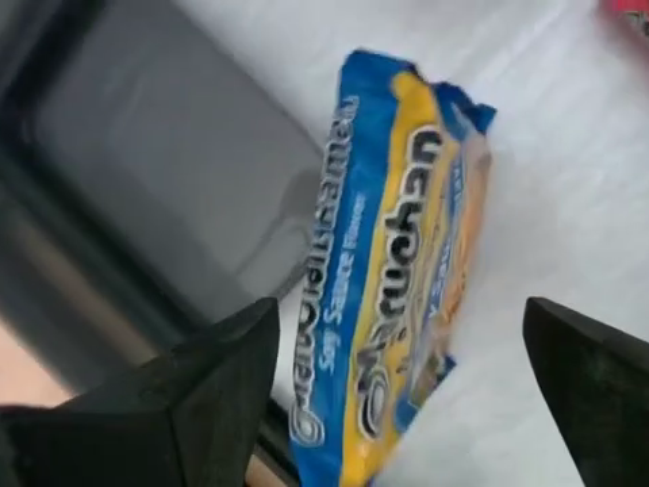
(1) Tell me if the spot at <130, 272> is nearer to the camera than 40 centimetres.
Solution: Yes.
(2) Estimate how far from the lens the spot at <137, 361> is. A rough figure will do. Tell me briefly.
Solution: The spot at <137, 361> sits 25 centimetres from the camera.
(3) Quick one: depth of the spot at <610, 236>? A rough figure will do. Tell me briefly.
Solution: The spot at <610, 236> appears at a camera distance of 19 centimetres.
